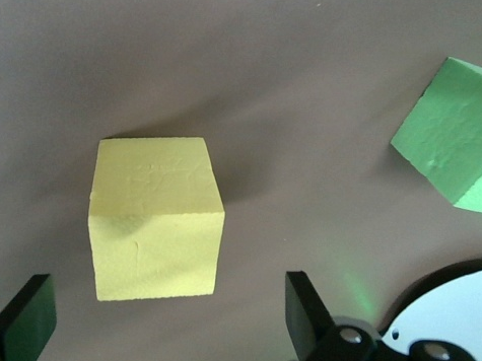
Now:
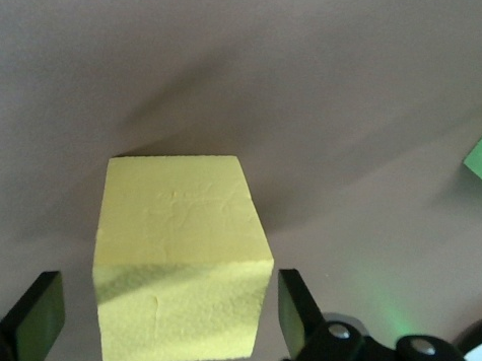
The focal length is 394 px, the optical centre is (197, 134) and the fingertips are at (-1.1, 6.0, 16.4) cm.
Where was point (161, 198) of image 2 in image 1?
[141, 169]
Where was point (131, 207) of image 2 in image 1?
[117, 176]
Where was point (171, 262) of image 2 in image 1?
[147, 214]
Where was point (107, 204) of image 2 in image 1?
[98, 173]
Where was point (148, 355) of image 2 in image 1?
[132, 291]
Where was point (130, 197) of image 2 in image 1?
[117, 168]
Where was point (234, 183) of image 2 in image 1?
[200, 158]
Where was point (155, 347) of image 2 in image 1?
[137, 284]
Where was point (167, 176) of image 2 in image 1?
[147, 153]
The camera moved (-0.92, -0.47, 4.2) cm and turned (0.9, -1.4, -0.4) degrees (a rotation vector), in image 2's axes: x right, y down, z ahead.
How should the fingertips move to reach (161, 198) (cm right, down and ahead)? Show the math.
Match in image 1: (141, 169)
Lens distortion: small
With the camera's turn undone = (141, 169) rotated by (-0.9, 1.4, 0.4) degrees = (150, 175)
Parallax in y = 175 - 198 = -23 px
Pixels from centre = 175 - 134 = 41 px
Depth = (focal length * move down - pixels from centre * move ahead) / parallax = (394 * (-0.47) - 41 * 4.2) / (-23) = (-185.18 - 172.2) / (-23) = -357.38 / (-23) = 15.5 cm
Right of the camera = (x - centre x) * depth / focal length = (161 - 197) * 15.5 / 394 = -1.4 cm
Down from the camera = (y - centre y) * depth / focal length = (198 - 134) * 15.5 / 394 = 2.5 cm
From the fingertips = (right, down, depth) - fingertips = (-1.4, 2.5, 15.5) - (-1.1, 6.0, 16.4) = (-0.3, -3.5, -0.9) cm
Would the fingertips close on that exact spot? no
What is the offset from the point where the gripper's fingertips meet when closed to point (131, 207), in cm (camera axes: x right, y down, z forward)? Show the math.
Match in image 1: (117, 176)
Lens distortion: small
With the camera's turn undone = (117, 176) rotated by (-0.9, 1.4, 0.4) degrees = (127, 182)
Parallax in y = 182 - 207 = -25 px
Pixels from centre = 182 - 134 = 48 px
Depth = (focal length * move down - pixels from centre * move ahead) / parallax = (394 * (-0.47) - 48 * 4.2) / (-25) = (-185.18 - 201.6) / (-25) = -386.78 / (-25) = 15.5 cm
Right of the camera = (x - centre x) * depth / focal length = (131 - 197) * 15.5 / 394 = -2.6 cm
Down from the camera = (y - centre y) * depth / focal length = (207 - 134) * 15.5 / 394 = 2.9 cm
From the fingertips = (right, down, depth) - fingertips = (-2.6, 2.9, 15.5) - (-1.1, 6.0, 16.4) = (-1.5, -3.1, -0.9) cm
Would the fingertips close on that exact spot? no
